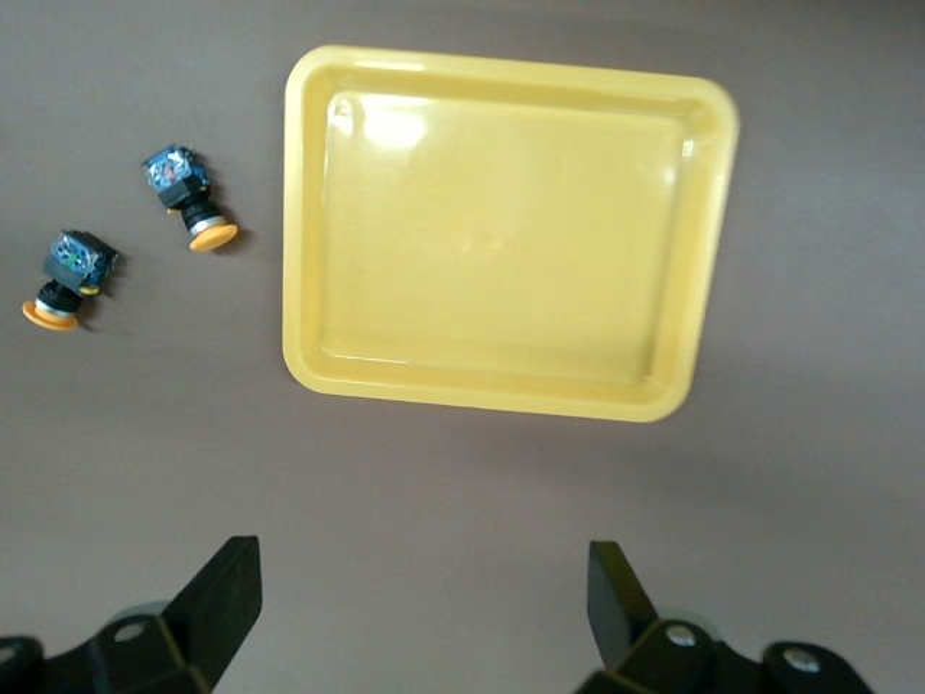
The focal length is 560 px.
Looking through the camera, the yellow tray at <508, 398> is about 46.9 cm away.
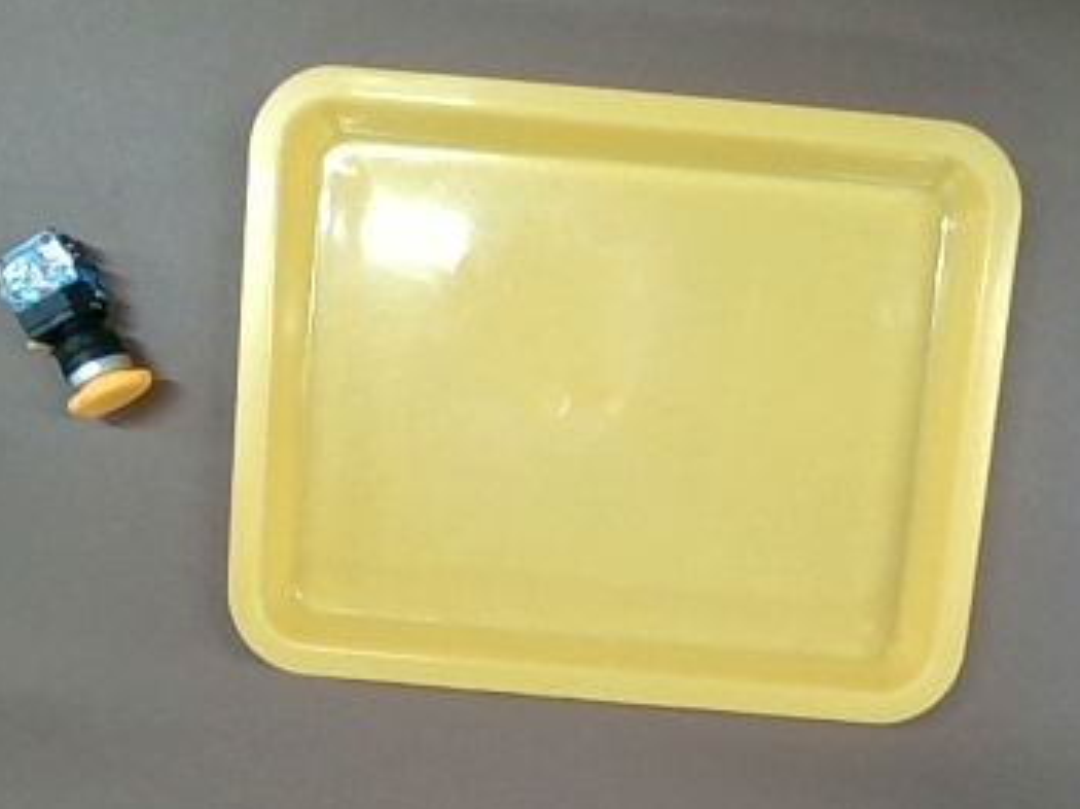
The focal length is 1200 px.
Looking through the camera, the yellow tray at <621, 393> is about 55.1 cm away.
